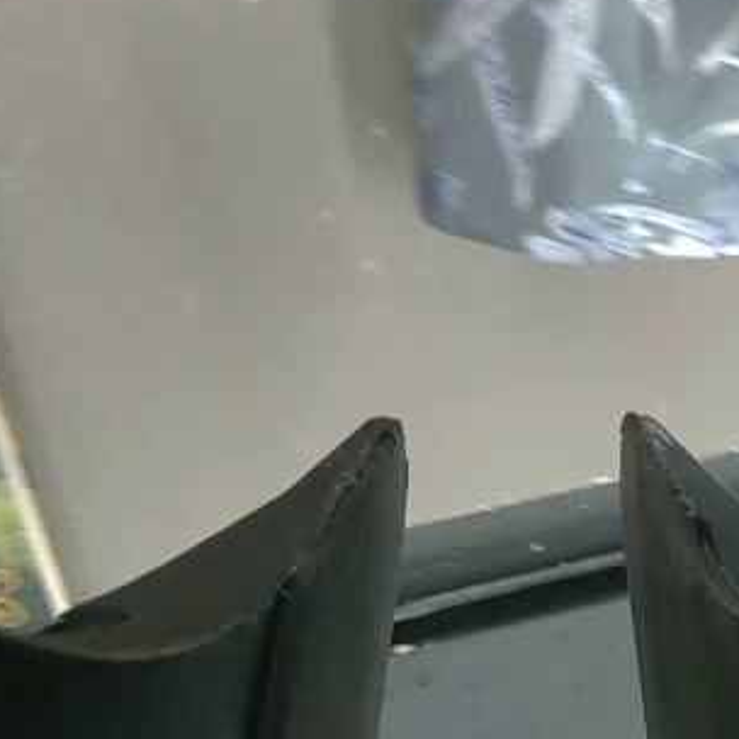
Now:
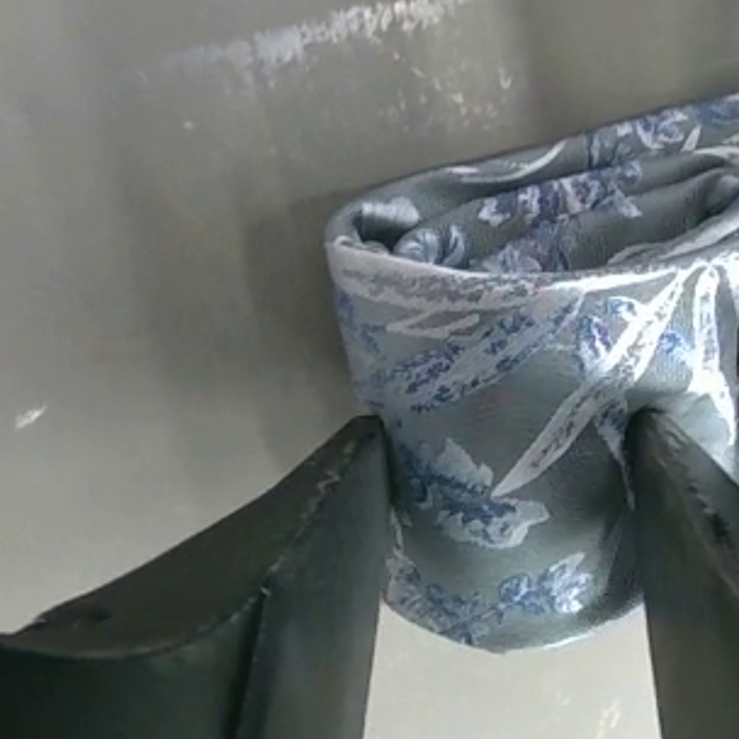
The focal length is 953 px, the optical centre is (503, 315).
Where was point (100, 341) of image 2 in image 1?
out of view
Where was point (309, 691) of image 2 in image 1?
on the gripper
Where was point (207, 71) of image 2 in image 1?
out of view
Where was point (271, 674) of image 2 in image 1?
on the gripper
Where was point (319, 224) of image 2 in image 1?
out of view
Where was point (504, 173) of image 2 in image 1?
out of view
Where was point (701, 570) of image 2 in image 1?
on the gripper
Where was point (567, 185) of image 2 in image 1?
out of view
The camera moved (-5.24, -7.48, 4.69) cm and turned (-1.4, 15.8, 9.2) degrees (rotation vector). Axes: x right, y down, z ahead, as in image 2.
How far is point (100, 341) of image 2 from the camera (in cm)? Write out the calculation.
Match in image 1: out of view, so can't triangulate
Estimated depth ≈ 13.5 cm
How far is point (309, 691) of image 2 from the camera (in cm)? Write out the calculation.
Match in image 1: it moves with the camera, so can't triangulate
Estimated depth ≈ 9.4 cm
